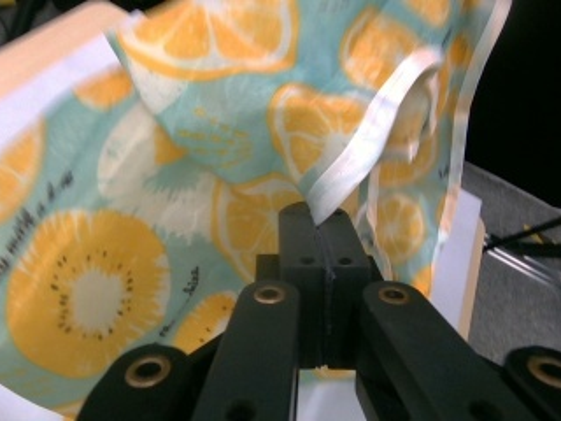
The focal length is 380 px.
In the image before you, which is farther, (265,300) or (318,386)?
(318,386)

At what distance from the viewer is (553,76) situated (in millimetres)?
1081

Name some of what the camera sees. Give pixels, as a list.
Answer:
- cloth [165, 176]

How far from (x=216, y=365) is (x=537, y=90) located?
1.376 metres

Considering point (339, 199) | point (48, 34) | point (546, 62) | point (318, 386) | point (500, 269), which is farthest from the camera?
point (500, 269)

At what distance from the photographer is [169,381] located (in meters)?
0.054

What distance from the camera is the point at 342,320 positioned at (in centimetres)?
8.1

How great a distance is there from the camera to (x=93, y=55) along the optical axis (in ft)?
1.396

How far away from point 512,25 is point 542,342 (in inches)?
39.07

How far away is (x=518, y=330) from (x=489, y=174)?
61.9 centimetres

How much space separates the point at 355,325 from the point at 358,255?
0.59 inches

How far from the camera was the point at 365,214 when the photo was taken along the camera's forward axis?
0.139 meters

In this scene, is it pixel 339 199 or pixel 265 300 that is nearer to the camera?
pixel 265 300

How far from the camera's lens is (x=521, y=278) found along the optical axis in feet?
4.479

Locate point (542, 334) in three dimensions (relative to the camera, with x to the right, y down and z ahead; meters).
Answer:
(0.874, 0.412, 1.274)

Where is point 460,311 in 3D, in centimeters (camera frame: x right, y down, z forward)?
(18.2, 10.2, 38.7)

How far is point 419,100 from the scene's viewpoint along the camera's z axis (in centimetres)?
13.7

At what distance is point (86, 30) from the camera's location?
452 millimetres
